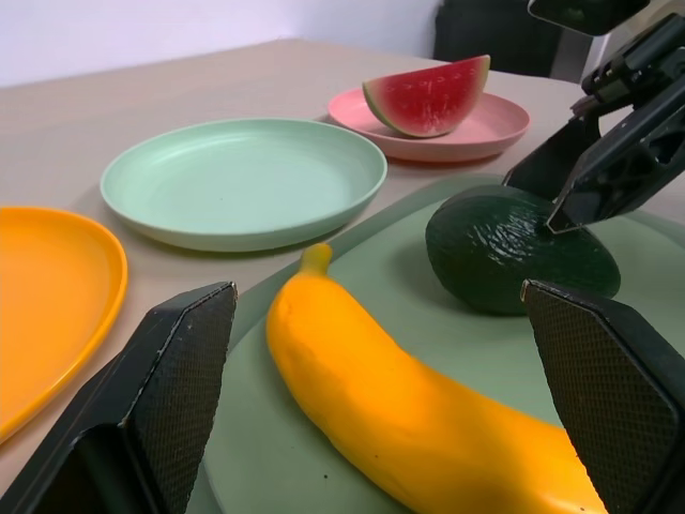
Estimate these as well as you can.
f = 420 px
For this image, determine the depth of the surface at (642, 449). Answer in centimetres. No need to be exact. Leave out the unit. 6
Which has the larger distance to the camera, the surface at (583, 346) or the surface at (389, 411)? surface at (389, 411)
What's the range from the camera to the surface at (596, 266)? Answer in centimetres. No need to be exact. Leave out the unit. 18
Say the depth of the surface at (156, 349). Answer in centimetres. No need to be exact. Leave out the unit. 7
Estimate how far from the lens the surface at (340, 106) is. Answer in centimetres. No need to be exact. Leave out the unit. 44
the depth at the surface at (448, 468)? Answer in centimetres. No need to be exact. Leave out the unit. 12
